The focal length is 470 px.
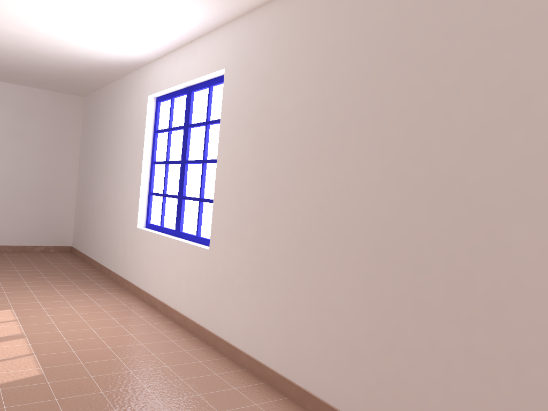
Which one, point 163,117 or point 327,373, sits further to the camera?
point 163,117

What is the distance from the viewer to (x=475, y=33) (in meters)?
1.95

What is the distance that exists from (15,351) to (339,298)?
2.20 metres

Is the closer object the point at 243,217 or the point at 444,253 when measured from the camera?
the point at 444,253

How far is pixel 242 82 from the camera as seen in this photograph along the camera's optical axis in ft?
11.4

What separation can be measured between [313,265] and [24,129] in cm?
614

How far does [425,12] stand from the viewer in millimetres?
2166

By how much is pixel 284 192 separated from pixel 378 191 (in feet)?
2.54

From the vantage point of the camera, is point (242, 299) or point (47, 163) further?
point (47, 163)

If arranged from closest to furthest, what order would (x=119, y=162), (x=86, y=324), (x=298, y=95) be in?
(x=298, y=95) < (x=86, y=324) < (x=119, y=162)

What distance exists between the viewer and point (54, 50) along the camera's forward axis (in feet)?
16.3

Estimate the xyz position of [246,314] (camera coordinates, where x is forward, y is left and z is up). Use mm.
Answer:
(3239, 184, -743)

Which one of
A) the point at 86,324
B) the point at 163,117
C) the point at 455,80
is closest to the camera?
the point at 455,80

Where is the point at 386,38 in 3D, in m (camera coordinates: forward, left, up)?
(2.35, -0.56, 0.83)

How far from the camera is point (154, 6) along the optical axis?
3.52 m

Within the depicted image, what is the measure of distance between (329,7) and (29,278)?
4554 millimetres

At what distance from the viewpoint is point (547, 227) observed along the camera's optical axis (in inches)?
65.8

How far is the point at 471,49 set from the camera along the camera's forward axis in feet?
6.43

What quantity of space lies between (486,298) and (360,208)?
78 centimetres

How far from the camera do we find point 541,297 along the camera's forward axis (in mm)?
1671

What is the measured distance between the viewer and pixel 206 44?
403 centimetres

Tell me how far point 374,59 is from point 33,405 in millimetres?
2471

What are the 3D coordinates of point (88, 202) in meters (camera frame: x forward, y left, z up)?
(6.94, 2.71, 0.04)
